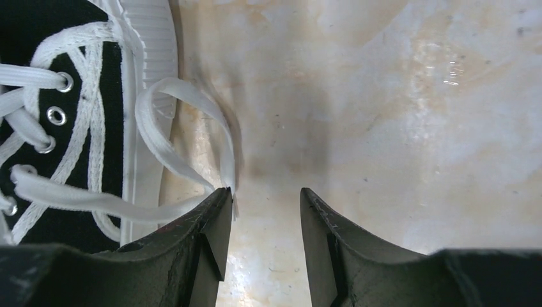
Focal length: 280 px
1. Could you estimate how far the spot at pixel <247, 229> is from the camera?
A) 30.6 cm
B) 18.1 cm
B
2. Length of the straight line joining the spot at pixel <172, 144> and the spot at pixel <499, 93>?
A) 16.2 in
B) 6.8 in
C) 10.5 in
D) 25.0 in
B
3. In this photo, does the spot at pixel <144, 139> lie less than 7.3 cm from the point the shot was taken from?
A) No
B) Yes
A
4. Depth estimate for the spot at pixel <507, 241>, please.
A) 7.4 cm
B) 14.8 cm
B
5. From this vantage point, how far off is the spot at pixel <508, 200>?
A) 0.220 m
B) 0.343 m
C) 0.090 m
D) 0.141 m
D
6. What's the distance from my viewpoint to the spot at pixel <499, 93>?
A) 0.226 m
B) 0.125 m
B
